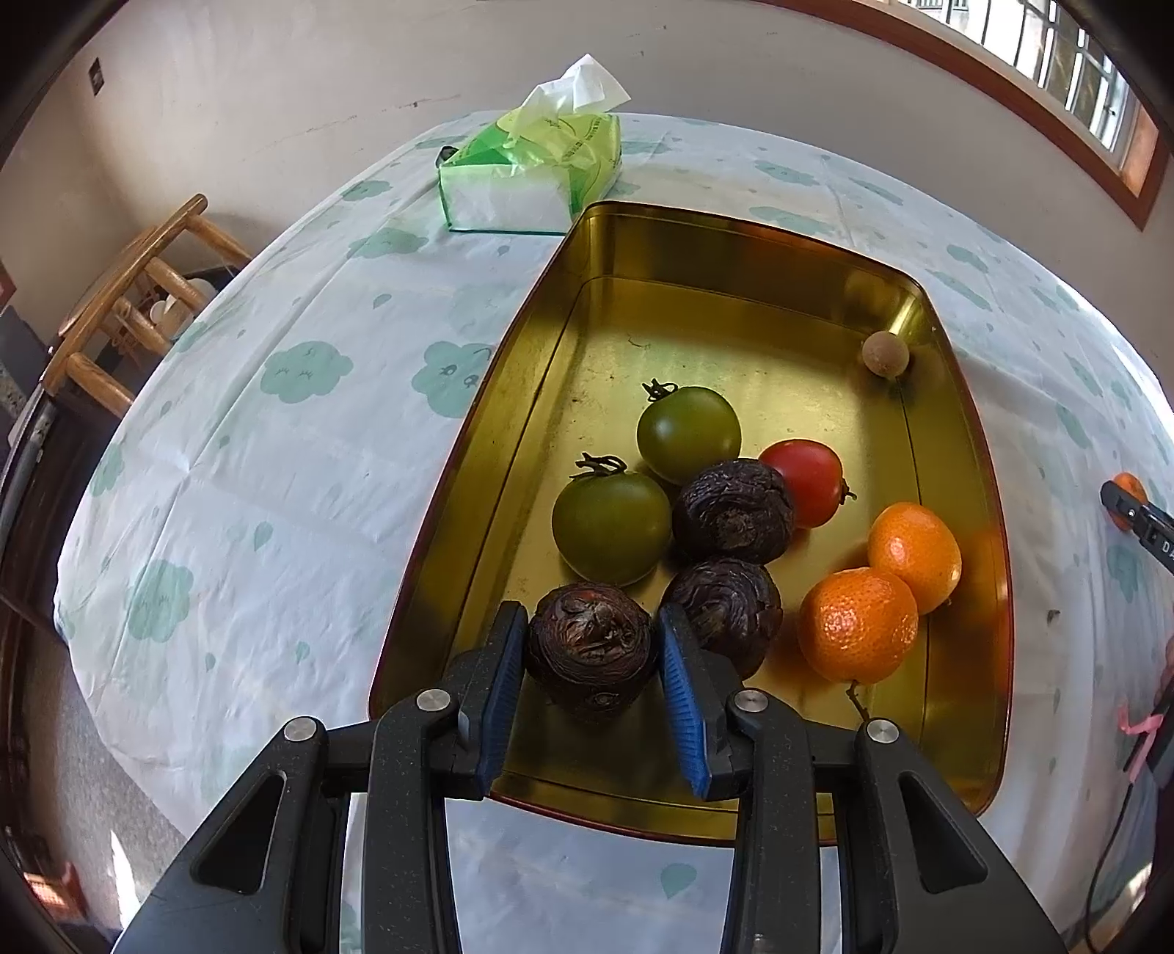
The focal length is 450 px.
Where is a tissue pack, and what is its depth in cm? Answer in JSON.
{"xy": [532, 164], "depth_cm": 21.5}
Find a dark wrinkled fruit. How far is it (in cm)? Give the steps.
Location: (590, 649)
Endpoints: (536, 607), (642, 687)
Apparent span = sqrt((642 - 536)^2 + (687 - 607)^2) = 133 px
Real span ≈ 3.3 cm
Distance = focal length * real span / apparent span = 450 * 3.3 / 133 = 11.2 cm
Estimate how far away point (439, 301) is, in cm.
22.6
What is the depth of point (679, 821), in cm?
11.3
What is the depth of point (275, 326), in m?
0.229
